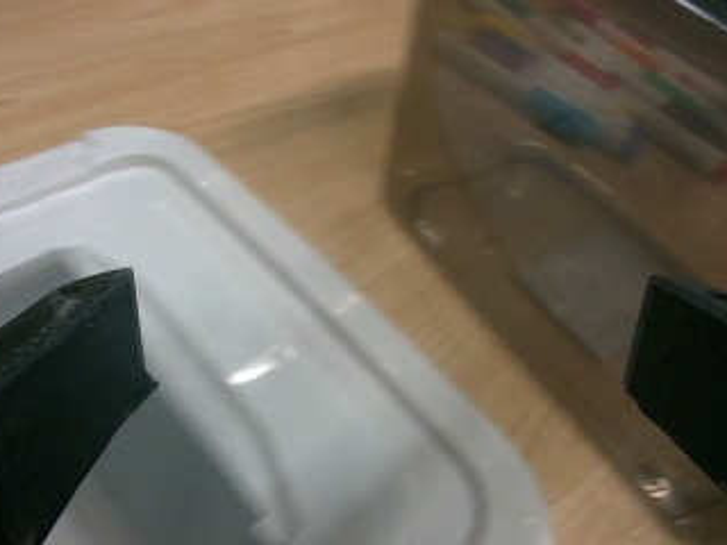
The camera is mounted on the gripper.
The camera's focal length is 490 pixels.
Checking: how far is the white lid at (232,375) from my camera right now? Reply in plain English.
The white lid at (232,375) is at a depth of 165 mm.

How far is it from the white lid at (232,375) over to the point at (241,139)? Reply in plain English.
The distance from the white lid at (232,375) to the point at (241,139) is 133 mm.

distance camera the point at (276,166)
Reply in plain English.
The estimated depth of the point at (276,166) from the camera is 240 mm.

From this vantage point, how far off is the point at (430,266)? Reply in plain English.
The z-distance from the camera to the point at (430,266) is 218 mm.

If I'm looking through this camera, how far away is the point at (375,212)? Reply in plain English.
The range from the camera to the point at (375,212) is 234 mm.

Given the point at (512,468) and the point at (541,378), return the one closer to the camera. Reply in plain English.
In the comparison between the point at (512,468) and the point at (541,378), the closer to the camera is the point at (512,468).

